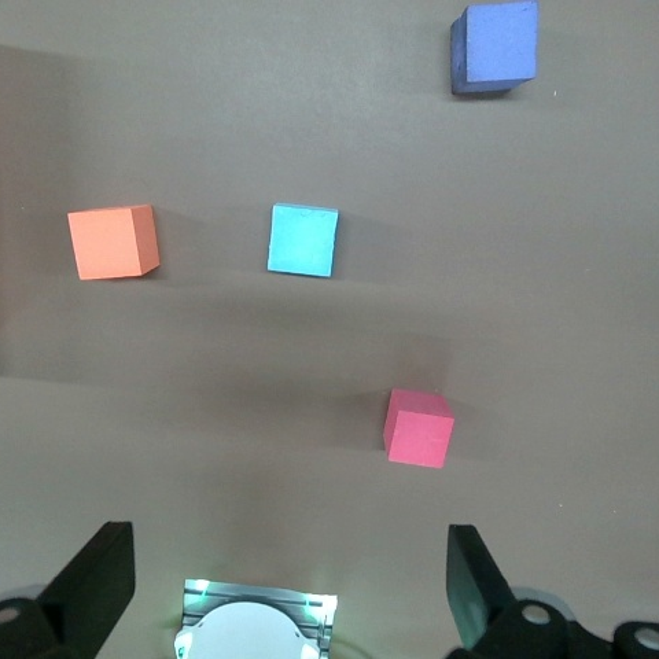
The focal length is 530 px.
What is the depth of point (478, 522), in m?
0.651
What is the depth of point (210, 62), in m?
0.502
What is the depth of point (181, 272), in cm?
56.2
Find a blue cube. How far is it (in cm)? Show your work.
Pixel: (494, 35)
Endpoints: (452, 47), (536, 47)
Apparent span = 536 − 452 = 84 px
Actual span ≈ 7.2 cm
Depth = focal length × actual span ÷ apparent span = 530 × 7.2 ÷ 84 = 45.4 cm
